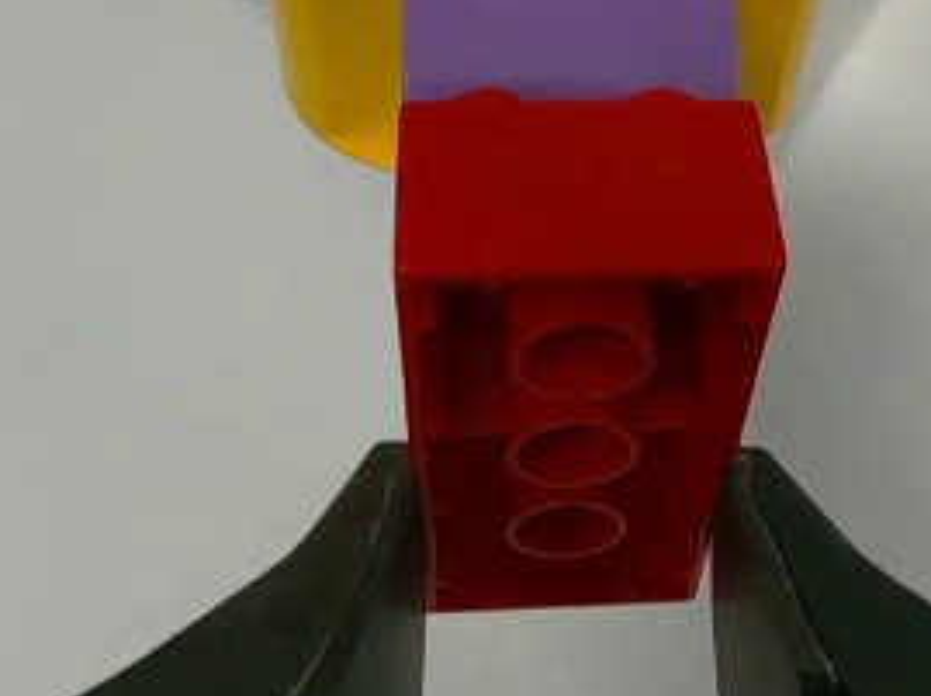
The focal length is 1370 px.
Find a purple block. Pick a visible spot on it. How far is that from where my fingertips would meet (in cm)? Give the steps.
Where the fingertips would meet: pixel (573, 481), depth ≈ 14.9 cm
Purple block: pixel (531, 25), depth ≈ 12.6 cm
Ahead = object depth - fingertip depth = 12.6 - 14.9 = -2.3 cm
Right of the fingertips ≈ -0.3 cm
Down from the fingertips ≈ -4.5 cm
Straight-line distance = √(ahead² + right² + down²) = √((-2.3)² + (-0.3)² + (-4.5)²) = 5.1 cm
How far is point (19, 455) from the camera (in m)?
0.400
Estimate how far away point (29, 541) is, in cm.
39.4
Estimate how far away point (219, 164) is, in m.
0.392
